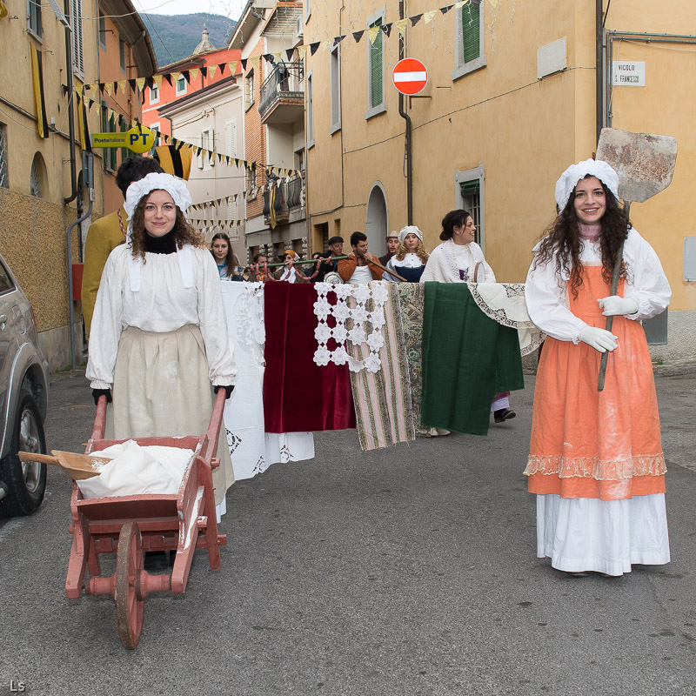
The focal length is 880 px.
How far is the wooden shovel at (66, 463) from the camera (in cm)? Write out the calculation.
Endpoints: (17, 455), (102, 467)
Real size ~ 31.3 cm
Size in pixels = sqrt((102 - 17)**2 + (467 - 455)**2) = 86 px
Depth = focal length * real size / size in pixels = 880 * 31.3 / 86 = 320.3 cm
